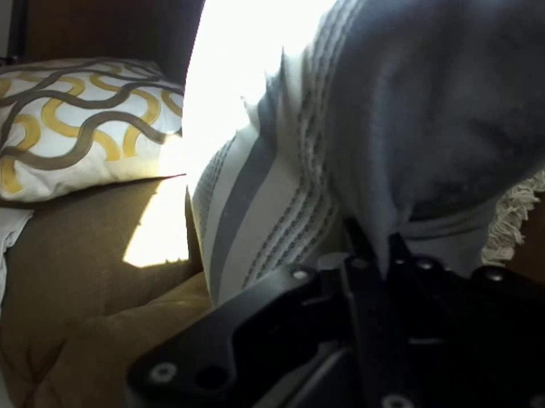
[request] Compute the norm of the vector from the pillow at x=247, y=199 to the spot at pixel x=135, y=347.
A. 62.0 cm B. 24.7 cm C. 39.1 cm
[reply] C
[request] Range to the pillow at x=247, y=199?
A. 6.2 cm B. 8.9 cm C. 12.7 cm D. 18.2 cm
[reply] D
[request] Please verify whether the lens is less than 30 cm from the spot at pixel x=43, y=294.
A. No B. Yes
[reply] A
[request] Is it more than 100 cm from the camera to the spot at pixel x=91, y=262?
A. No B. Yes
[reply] A
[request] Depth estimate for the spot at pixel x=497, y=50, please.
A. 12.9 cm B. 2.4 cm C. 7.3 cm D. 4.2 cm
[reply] A
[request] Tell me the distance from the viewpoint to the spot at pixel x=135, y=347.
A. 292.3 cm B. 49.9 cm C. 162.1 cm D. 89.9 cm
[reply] B
